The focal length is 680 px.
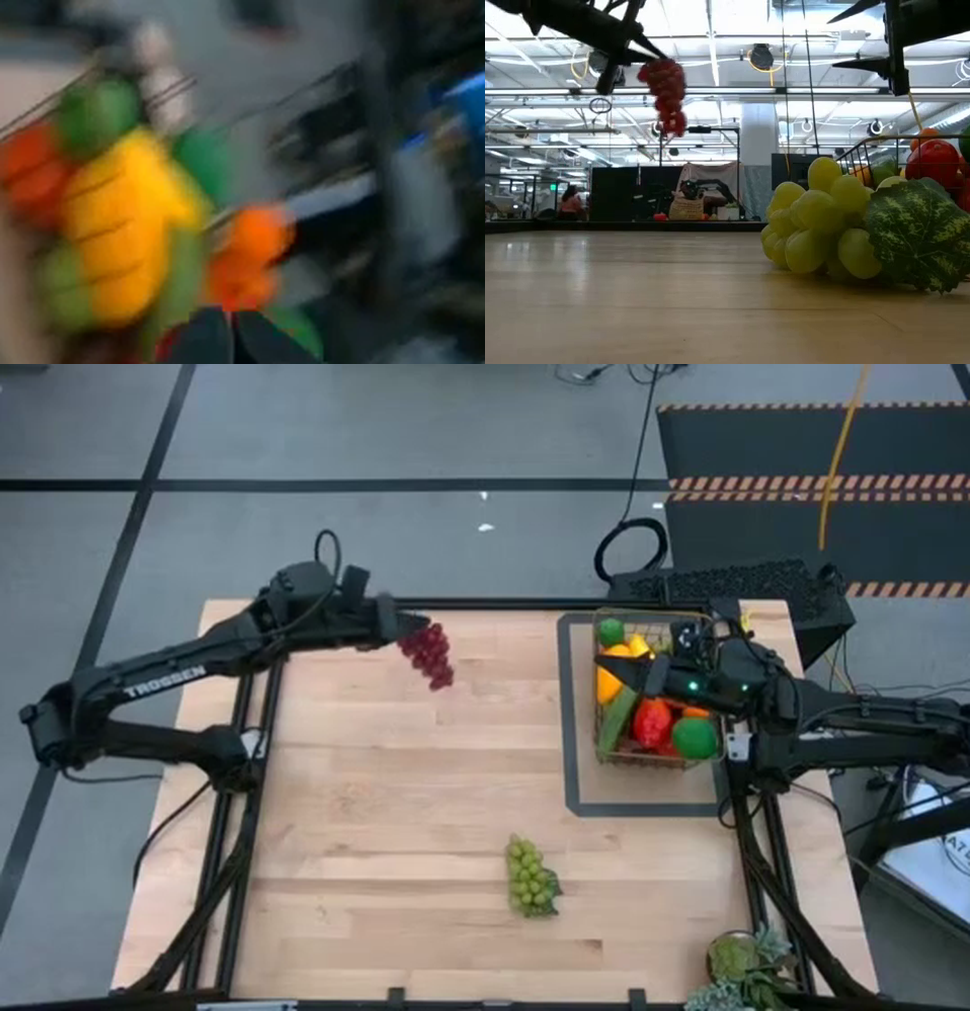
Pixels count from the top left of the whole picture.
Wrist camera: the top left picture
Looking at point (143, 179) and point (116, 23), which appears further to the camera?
point (116, 23)

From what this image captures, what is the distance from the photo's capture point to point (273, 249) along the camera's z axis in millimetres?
523

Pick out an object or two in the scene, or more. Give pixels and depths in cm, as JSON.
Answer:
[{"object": "basket", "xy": [124, 230], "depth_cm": 43.8}]

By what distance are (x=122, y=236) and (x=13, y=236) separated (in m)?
0.102

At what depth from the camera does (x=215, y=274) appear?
1.719ft

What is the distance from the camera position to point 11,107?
0.526 metres

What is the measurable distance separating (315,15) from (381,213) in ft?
14.227

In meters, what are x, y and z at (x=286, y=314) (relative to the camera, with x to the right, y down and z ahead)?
(0.036, 0.116, 0.596)

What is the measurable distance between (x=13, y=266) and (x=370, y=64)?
1.099 meters

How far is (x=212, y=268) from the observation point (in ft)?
1.718

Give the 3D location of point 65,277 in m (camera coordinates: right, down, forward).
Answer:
(-0.124, 0.066, 0.463)

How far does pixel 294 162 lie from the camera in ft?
13.029

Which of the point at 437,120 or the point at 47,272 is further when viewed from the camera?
the point at 437,120

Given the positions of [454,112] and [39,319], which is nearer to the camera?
[39,319]

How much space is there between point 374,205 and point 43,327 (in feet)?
2.937

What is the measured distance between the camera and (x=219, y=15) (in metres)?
3.732

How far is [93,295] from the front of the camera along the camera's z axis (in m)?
0.444

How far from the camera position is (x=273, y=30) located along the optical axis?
14.924 feet
